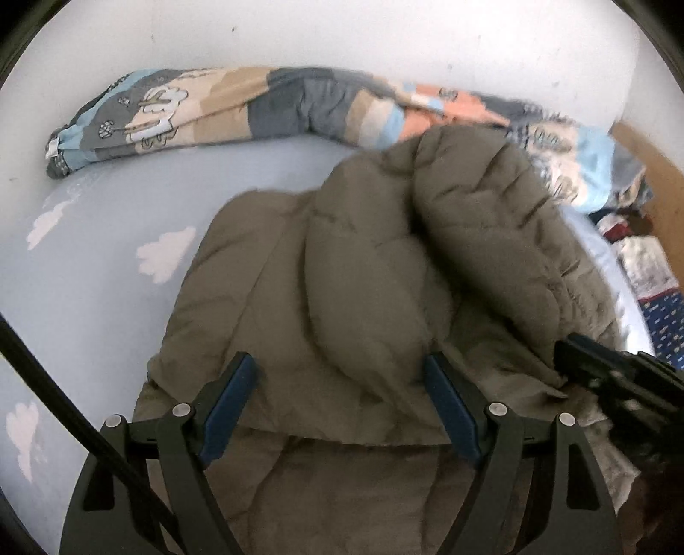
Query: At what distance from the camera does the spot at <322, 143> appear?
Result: The spot at <322, 143> has a depth from the camera of 43.6 cm.
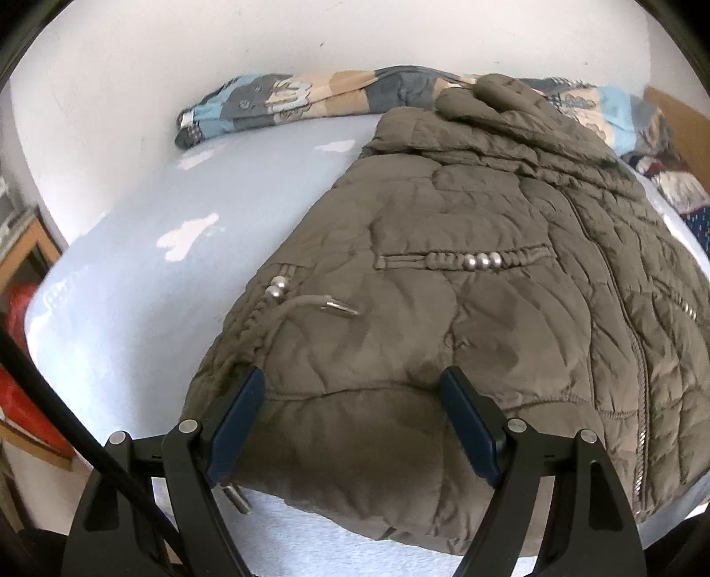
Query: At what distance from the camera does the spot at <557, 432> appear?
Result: The spot at <557, 432> has a depth from the camera of 8.3 cm.
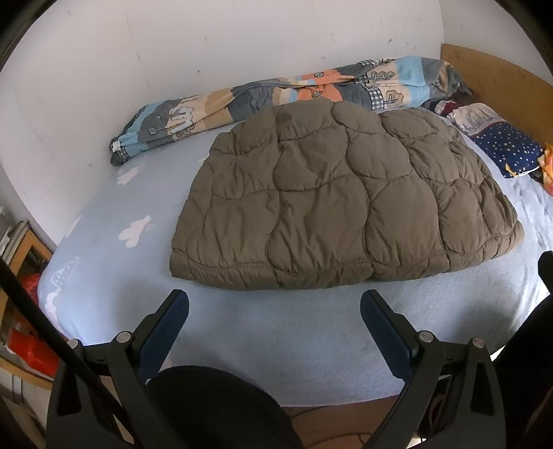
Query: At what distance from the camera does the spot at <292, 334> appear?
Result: The spot at <292, 334> has a depth from the camera of 22.3 cm.
